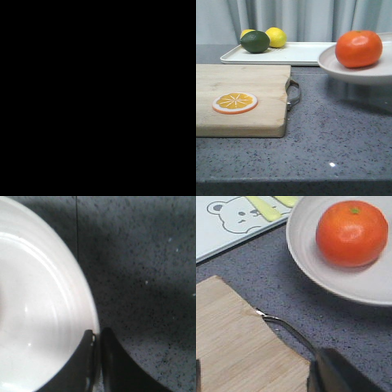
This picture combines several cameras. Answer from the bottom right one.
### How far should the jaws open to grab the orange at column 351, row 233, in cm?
7.4

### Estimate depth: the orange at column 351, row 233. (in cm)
39.6

